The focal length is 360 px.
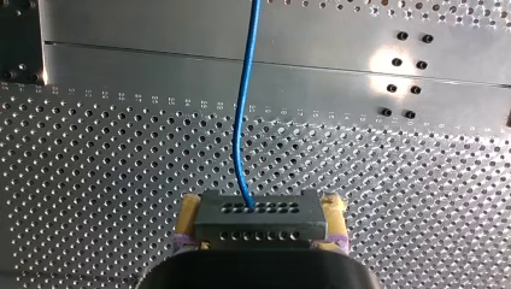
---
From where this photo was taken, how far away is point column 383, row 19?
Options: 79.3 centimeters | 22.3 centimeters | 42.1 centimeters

42.1 centimeters

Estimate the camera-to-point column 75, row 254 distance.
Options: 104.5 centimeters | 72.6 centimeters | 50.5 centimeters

50.5 centimeters

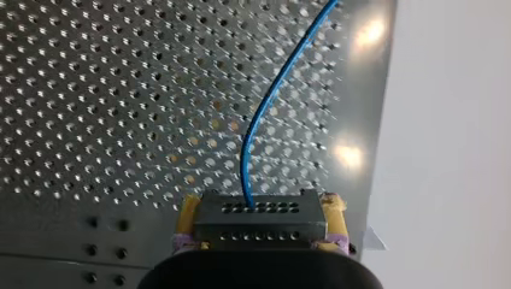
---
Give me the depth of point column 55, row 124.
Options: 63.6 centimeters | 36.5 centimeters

36.5 centimeters

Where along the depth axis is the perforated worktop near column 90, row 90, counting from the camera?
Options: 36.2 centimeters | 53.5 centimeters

36.2 centimeters

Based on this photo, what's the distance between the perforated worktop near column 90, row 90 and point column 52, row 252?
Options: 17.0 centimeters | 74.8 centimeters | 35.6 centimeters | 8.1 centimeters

17.0 centimeters

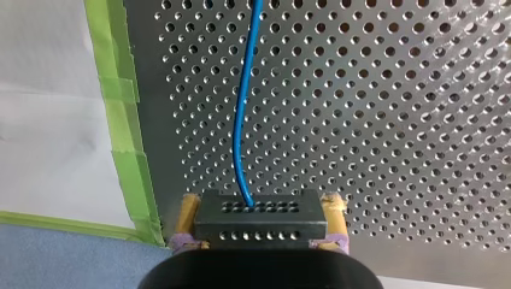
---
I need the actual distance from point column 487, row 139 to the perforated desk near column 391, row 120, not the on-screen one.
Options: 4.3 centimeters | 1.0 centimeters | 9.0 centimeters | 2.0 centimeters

9.0 centimeters

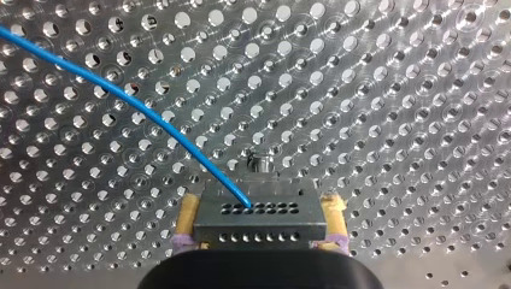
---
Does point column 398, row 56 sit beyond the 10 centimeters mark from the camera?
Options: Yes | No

Yes

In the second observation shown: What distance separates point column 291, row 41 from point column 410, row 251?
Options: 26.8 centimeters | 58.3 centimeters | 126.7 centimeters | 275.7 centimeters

26.8 centimeters

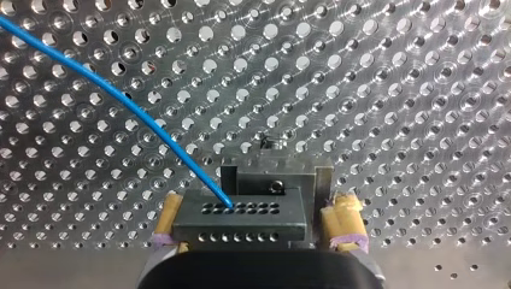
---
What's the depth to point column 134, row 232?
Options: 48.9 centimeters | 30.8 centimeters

30.8 centimeters

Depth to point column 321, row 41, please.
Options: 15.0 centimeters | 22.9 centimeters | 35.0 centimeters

22.9 centimeters

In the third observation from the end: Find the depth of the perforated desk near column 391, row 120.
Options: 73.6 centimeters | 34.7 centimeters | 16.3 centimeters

34.7 centimeters

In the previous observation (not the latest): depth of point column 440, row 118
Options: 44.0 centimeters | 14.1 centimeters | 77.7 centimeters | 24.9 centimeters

24.9 centimeters

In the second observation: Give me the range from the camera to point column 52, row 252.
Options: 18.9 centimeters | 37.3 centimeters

37.3 centimeters

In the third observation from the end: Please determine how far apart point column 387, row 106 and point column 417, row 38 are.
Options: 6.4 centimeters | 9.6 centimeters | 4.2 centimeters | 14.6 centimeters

6.4 centimeters

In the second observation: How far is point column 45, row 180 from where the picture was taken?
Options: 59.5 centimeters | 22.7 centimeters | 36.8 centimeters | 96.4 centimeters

36.8 centimeters

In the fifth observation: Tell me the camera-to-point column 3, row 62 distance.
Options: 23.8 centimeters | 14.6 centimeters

23.8 centimeters

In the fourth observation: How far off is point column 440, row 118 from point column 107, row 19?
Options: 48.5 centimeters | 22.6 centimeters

22.6 centimeters

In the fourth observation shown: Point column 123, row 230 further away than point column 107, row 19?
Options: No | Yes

Yes

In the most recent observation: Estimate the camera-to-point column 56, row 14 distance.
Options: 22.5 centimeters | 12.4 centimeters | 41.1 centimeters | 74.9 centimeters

22.5 centimeters

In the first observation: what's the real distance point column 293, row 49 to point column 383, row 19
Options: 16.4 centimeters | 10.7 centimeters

10.7 centimeters

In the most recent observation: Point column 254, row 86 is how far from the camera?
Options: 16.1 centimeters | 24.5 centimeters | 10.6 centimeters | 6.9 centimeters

24.5 centimeters

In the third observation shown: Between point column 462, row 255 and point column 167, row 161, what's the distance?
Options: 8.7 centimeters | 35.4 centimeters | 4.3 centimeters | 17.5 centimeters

35.4 centimeters

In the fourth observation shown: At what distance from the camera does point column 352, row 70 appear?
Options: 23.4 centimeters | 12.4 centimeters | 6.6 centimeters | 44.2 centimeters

23.4 centimeters

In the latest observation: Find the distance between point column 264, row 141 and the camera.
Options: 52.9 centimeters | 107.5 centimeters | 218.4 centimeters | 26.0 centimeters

26.0 centimeters

